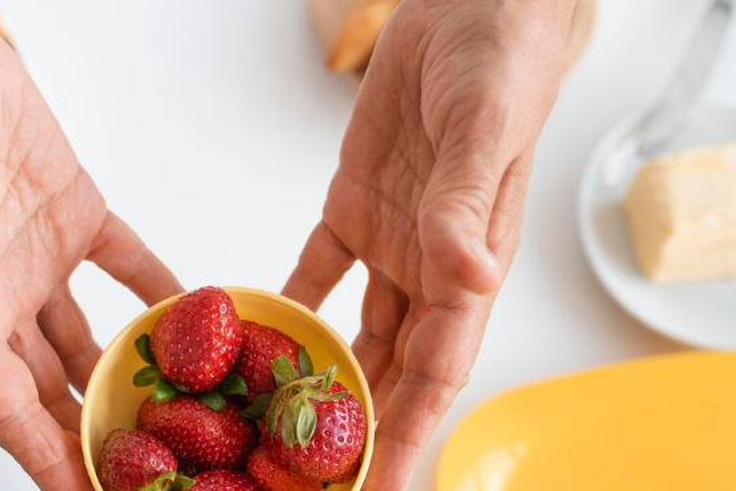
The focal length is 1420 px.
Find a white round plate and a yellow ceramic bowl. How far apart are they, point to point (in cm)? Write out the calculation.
White round plate: pixel (711, 300), depth ≈ 71.8 cm
Yellow ceramic bowl: pixel (129, 398), depth ≈ 56.9 cm
Difference across the image ≈ 28.8 cm
Depth difference = 71.8 - 56.9 = 14.9 cm
Straight-line distance = √(difference across the image² + depth difference²) = √(28.8² + 14.9²) = 32.4 cm
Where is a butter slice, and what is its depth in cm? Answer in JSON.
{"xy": [721, 213], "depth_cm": 68.8}
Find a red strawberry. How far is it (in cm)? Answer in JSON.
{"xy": [200, 432], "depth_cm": 52.7}
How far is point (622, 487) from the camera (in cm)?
69.7
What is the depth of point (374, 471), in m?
0.538
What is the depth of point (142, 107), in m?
0.720
